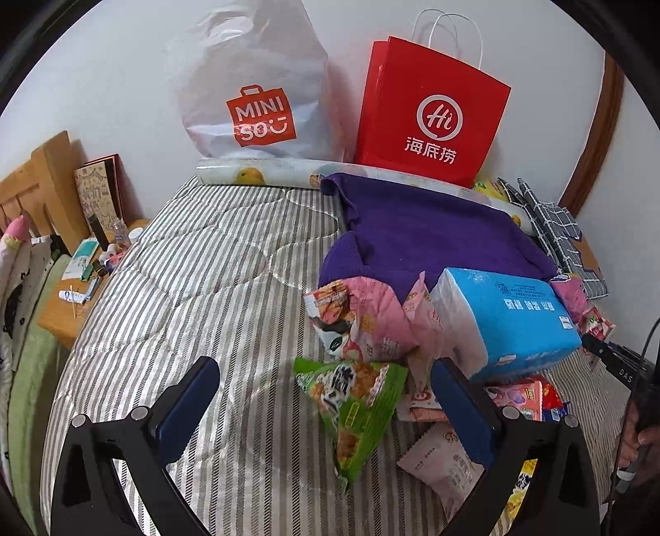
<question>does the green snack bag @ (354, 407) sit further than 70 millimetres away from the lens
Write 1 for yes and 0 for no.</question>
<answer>1</answer>
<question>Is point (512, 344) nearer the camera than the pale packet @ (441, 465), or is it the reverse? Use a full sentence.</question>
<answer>Of the pale packet @ (441, 465) and point (512, 344), the one nearer the lens is the pale packet @ (441, 465).</answer>
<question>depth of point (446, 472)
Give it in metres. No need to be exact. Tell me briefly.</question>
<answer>Point (446, 472) has a depth from the camera of 0.11 metres.</answer>
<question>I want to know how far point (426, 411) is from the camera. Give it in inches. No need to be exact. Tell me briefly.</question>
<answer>The camera sees point (426, 411) at a depth of 5 inches.</answer>
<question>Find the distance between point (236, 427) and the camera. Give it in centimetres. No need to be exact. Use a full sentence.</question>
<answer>From where the picture was taken, point (236, 427) is about 13 centimetres away.</answer>
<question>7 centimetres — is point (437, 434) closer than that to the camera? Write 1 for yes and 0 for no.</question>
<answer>0</answer>
